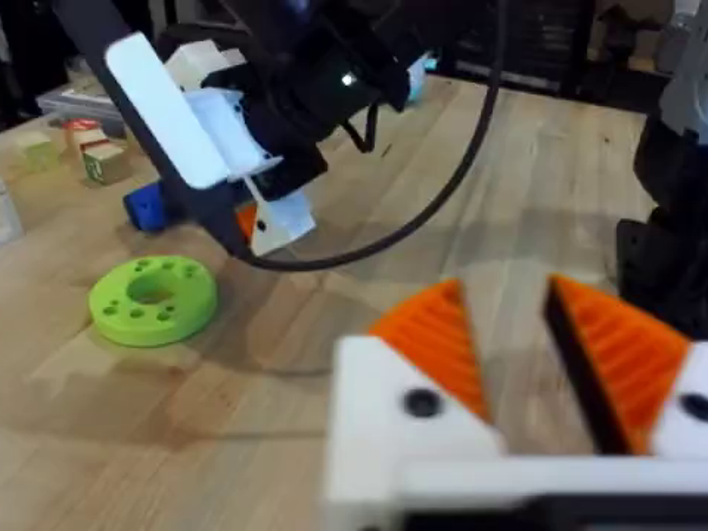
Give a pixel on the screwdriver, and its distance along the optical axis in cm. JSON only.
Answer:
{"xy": [146, 208], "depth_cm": 47.7}

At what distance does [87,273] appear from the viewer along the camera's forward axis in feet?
1.466

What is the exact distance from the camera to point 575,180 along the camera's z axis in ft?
2.108

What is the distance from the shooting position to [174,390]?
1.164 feet

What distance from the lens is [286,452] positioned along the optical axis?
322mm

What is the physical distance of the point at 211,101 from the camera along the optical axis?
341mm

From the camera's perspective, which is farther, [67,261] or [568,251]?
[568,251]

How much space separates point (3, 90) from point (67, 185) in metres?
2.364

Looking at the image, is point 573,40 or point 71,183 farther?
point 573,40

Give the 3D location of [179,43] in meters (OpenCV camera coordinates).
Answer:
(-0.259, -0.330, 0.814)

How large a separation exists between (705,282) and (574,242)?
0.140 m

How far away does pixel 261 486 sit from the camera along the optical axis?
30.4 cm

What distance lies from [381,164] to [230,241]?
376 millimetres

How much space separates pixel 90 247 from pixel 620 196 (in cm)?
56.0

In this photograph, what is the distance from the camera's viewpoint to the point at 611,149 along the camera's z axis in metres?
0.726

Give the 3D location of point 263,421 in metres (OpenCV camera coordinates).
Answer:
(-0.057, 0.098, 0.339)

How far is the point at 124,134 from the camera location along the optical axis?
64.2 centimetres

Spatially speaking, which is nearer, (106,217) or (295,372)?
(295,372)
